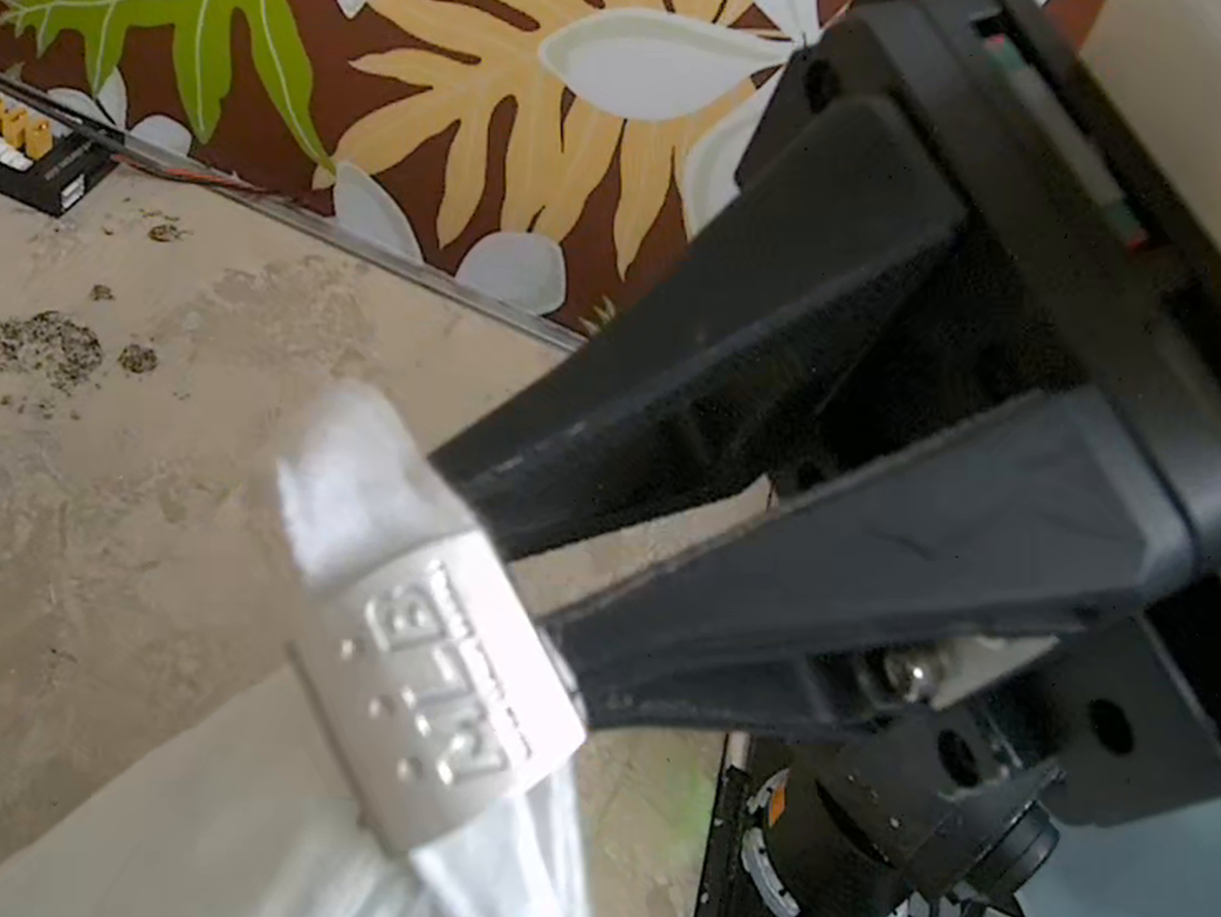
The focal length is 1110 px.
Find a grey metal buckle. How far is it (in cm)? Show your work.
Position in the image: (429, 672)
Edge pixels: (379, 567), (492, 803)
Size in the image = sqrt((492 - 379)**2 + (803 - 567)**2) = 262 px
Physical size ~ 2.2 cm
Depth = focal length * physical size / size in the image = 1110 * 2.2 / 262 = 9.3 cm
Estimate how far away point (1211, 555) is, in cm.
11.1
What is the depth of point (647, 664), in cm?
11.3
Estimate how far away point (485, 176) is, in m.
0.690
